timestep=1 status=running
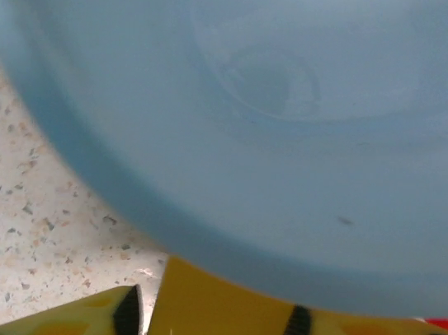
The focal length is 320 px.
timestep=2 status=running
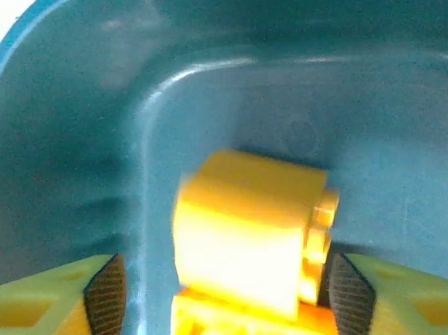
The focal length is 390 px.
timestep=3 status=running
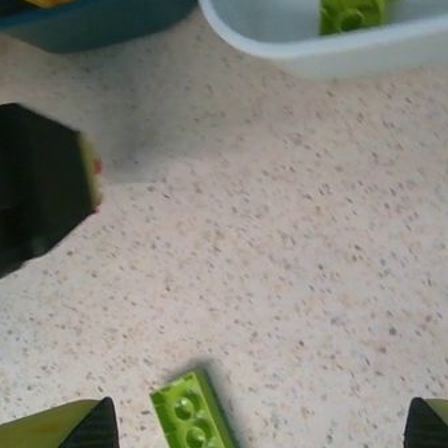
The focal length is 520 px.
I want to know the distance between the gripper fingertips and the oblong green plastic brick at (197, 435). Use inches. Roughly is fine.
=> about 8 in
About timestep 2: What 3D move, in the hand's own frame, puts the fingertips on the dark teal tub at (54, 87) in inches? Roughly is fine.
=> left 2 in, up 1 in, forward 2 in
